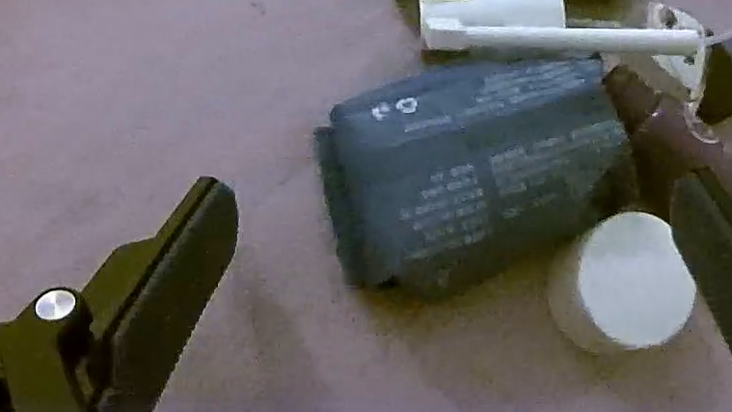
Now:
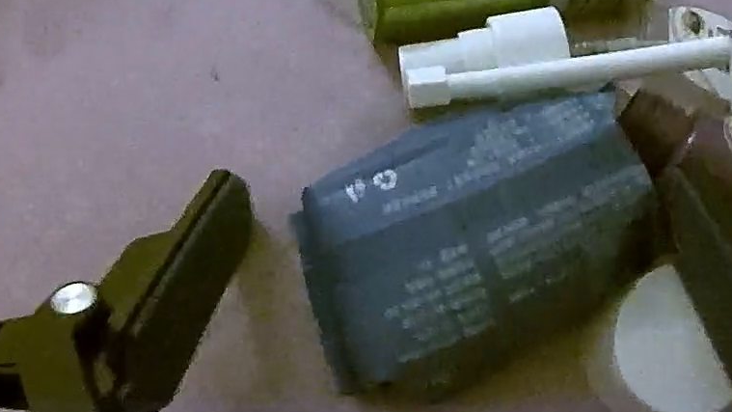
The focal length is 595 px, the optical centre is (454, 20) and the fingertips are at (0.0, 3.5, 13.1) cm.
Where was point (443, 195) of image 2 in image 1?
[455, 122]
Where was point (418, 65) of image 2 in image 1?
[436, 15]
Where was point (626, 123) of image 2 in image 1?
[608, 86]
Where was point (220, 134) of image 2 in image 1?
[253, 57]
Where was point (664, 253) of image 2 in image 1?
[635, 202]
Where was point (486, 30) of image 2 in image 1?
out of view
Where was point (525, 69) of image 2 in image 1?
[527, 31]
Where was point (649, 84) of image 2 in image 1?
[627, 60]
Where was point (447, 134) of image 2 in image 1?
[460, 75]
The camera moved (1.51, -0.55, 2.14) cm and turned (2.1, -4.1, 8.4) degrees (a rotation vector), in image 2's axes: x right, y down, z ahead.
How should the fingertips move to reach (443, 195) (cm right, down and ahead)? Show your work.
In image 1: (455, 122)
Lens distortion: small
Corrected for the turn = (455, 122) rotated by (-2.1, 4.1, -8.4) degrees = (514, 141)
Disparity in x = 514 - 443 = 71 px
Pixels from centre = 514 - 454 = 60 px
Depth = (focal length * move right - pixels from centre * move ahead) / disparity = (595 * 1.51 - 60 * 2.14) / 71 = (898.45 - 128.4) / 71 = 770.05 / 71 = 10.8 cm
Right of the camera = (x - centre x) * depth / focal length = (443 - 454) * 10.8 / 595 = -0.2 cm
Down from the camera = (y - centre y) * depth / focal length = (195 - 20) * 10.8 / 595 = 3.2 cm
From the fingertips = (right, down, depth) - fingertips = (-0.2, 3.2, 10.8) - (0.0, 3.5, 13.1) = (-0.2, -0.3, -2.3) cm
Is that point where the fingertips would close? yes
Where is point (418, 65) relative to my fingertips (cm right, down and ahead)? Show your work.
In image 1: (436, 15)
Lens distortion: small
Corrected for the turn = (436, 15) rotated by (-2.1, 4.1, -8.4) degrees = (480, 36)
Disparity in x = 480 - 418 = 62 px
Pixels from centre = 480 - 454 = 26 px
Depth = (focal length * move right - pixels from centre * move ahead) / disparity = (595 * 1.51 - 26 * 2.14) / 62 = (898.45 - 55.64) / 62 = 842.81 / 62 = 13.6 cm
Right of the camera = (x - centre x) * depth / focal length = (418 - 454) * 13.6 / 595 = -0.8 cm
Down from the camera = (y - centre y) * depth / focal length = (65 - 20) * 13.6 / 595 = 1.0 cm
From the fingertips = (right, down, depth) - fingertips = (-0.8, 1.0, 13.6) - (0.0, 3.5, 13.1) = (-0.8, -2.5, 0.5) cm
Is that point where the fingertips would close? no
